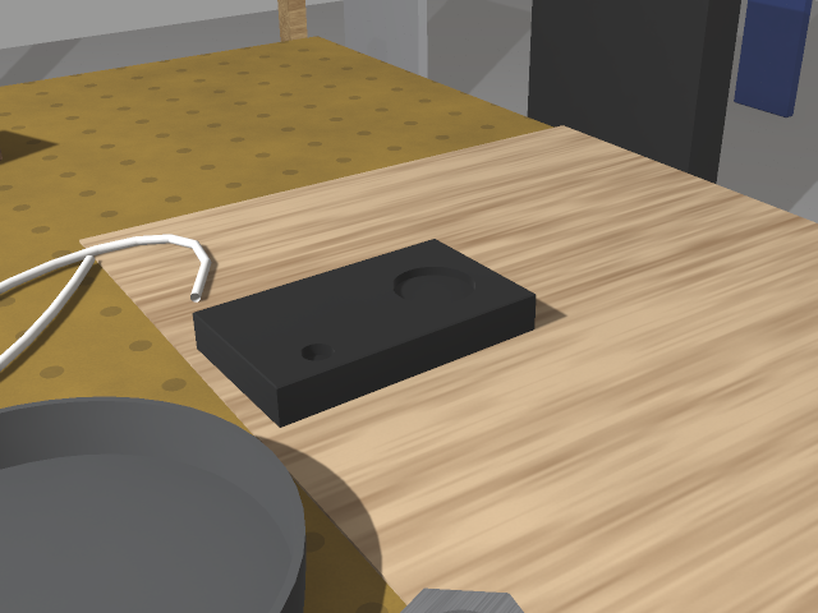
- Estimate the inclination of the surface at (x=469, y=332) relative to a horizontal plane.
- around 90 deg
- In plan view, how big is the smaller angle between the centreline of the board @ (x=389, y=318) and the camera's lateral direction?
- around 35 deg
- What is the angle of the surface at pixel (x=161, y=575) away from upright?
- around 90 deg
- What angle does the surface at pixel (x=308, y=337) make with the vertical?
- around 89 deg
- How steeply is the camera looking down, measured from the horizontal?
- around 28 deg
